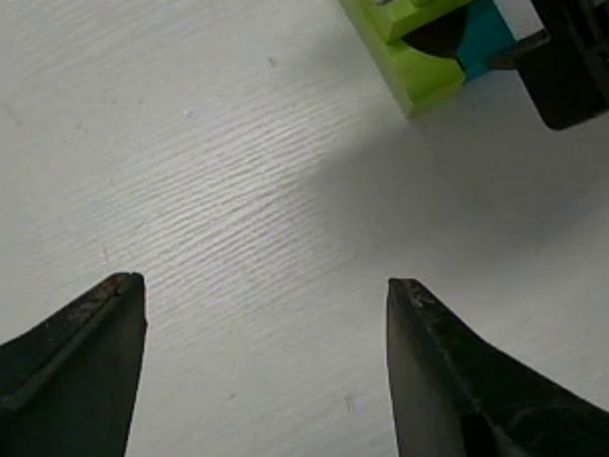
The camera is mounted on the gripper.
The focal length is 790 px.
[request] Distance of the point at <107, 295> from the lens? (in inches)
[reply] 5.2 in
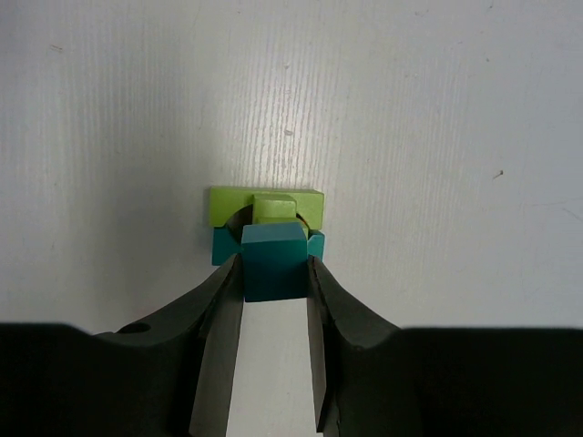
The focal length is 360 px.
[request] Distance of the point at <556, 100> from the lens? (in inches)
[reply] 11.3 in
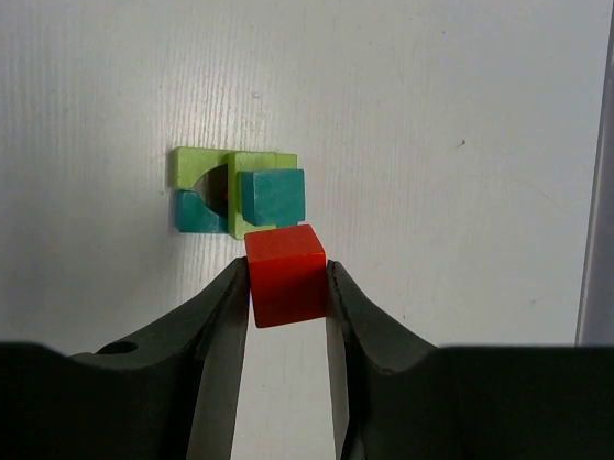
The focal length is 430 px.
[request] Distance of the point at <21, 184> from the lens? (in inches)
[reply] 9.6 in
